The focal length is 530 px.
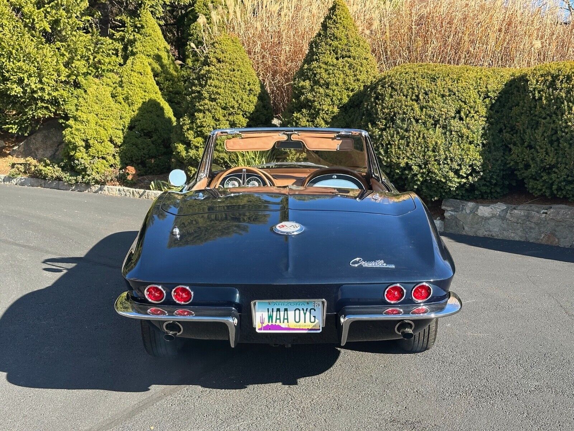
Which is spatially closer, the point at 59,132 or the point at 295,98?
the point at 295,98

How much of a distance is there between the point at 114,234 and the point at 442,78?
4.84 meters

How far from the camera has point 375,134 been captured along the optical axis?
24.3 feet

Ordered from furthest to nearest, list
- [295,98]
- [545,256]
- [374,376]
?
[295,98] → [545,256] → [374,376]

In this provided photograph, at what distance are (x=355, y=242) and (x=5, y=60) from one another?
10665 mm

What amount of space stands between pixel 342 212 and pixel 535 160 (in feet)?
15.2

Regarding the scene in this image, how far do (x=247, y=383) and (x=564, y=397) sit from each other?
172 centimetres

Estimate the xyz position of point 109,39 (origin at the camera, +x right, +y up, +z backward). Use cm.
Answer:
(-407, 404, -1214)

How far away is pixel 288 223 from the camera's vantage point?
2943 millimetres

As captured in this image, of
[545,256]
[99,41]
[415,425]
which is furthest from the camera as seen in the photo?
[99,41]

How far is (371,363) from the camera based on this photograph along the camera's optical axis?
3.25 metres

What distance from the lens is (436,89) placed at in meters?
7.22

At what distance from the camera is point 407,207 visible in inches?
127

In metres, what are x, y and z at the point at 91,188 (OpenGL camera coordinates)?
(-3.94, 0.55, -10.65)

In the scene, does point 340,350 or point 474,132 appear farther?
point 474,132

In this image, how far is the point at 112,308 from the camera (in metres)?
4.17

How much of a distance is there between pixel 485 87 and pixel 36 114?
9548 millimetres

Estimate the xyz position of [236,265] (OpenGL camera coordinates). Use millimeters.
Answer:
(-249, -249, -2629)

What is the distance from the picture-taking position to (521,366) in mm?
3209

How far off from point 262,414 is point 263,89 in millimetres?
7672

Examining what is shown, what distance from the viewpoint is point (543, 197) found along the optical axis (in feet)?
23.5

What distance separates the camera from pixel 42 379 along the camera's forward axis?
120 inches

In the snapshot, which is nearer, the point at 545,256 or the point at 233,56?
the point at 545,256
